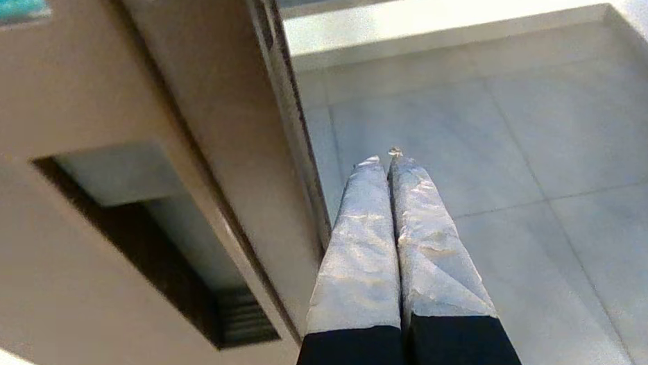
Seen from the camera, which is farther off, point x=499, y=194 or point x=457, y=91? Point x=457, y=91 sits farther back.
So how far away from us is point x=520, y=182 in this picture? The camera is 4.3 feet from point x=520, y=182.
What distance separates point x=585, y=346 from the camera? 3.3 feet or so.
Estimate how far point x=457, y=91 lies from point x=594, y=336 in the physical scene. My estimate is 2.9 feet.
